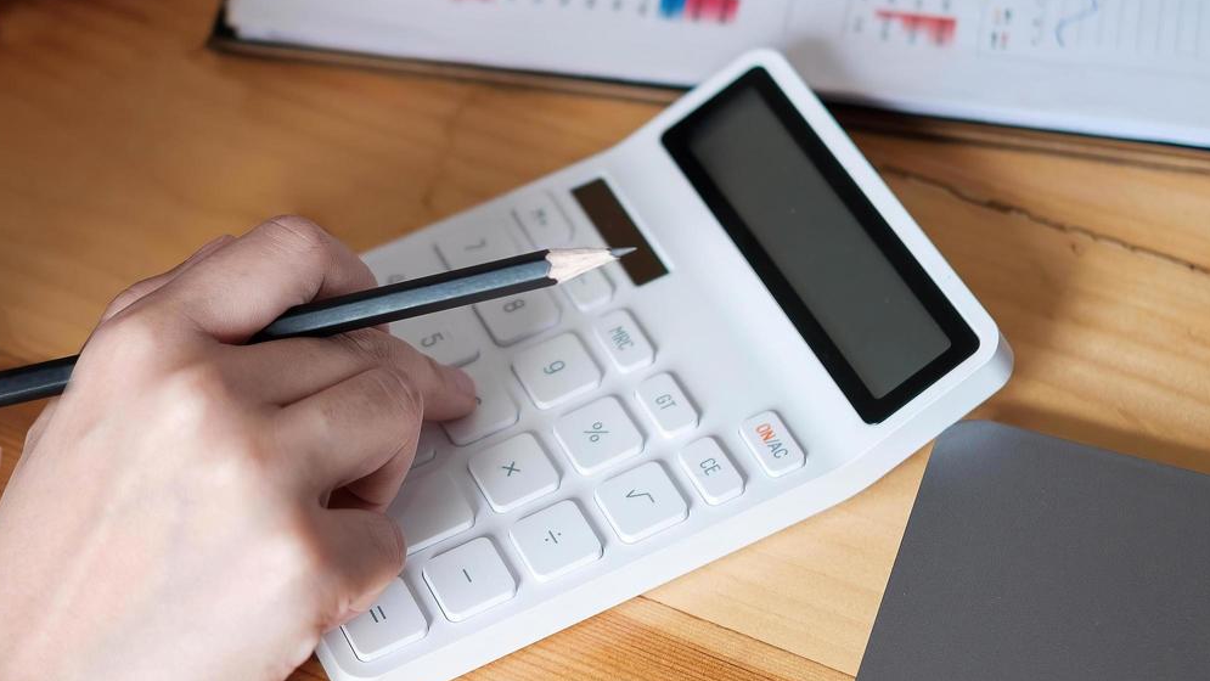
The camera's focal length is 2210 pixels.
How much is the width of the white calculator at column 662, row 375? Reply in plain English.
97 millimeters or so.
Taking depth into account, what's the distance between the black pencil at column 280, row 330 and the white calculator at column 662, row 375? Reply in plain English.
Roughly 89 millimeters in a straight line.
